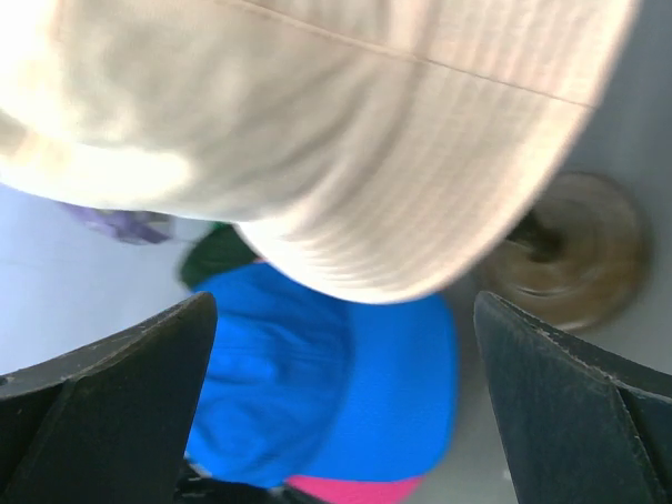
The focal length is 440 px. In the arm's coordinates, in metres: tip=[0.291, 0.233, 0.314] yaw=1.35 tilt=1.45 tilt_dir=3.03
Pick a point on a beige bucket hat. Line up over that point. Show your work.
Beige bucket hat: pixel (373, 120)
Going straight down, the gripper lands at: (604, 409)
Error right in the image ≈ 0.041 m, ignoring height (the point only appears left of the landing spot because of the viewpoint)
Error up in the image ≈ 0.034 m
Image right, in the arm's axes = (cos(yaw), sin(yaw)) = (cos(1.35), sin(1.35)) = (0.219, 0.976)
Image up, in the arm's axes = (-sin(yaw), cos(yaw)) = (-0.976, 0.219)
Move = error right × image right + error up × image up = 0.041 × (0.219, 0.976) + 0.034 × (-0.976, 0.219) = (-0.024, 0.047) m
Goal = tip + move = (0.291, 0.233) + (-0.024, 0.047) = (0.267, 0.280) m
Distance to move = √((-0.024)² + 0.047²) = 0.053 m
Lined up already (within 0.02 m)? 0.053 ≥ 0.02, so no
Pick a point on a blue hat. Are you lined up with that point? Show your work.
Blue hat: pixel (324, 386)
Going straight down, the gripper lands at: (604, 409)
Error right in the image ≈ -0.145 m
Error up in the image ≈ 0.014 m
Image right, in the arm's axes = (cos(yaw), sin(yaw)) = (cos(1.35), sin(1.35)) = (0.219, 0.976)
Image up, in the arm's axes = (-sin(yaw), cos(yaw)) = (-0.976, 0.219)
Move = error right × image right + error up × image up = -0.145 × (0.219, 0.976) + 0.014 × (-0.976, 0.219) = (-0.045, -0.138) m
Goal = tip + move = (0.291, 0.233) + (-0.045, -0.138) = (0.246, 0.095) m
Distance to move = √((-0.045)² + (-0.138)²) = 0.145 m
Lined up (within 0.02 m)? 0.145 ≥ 0.02, so no
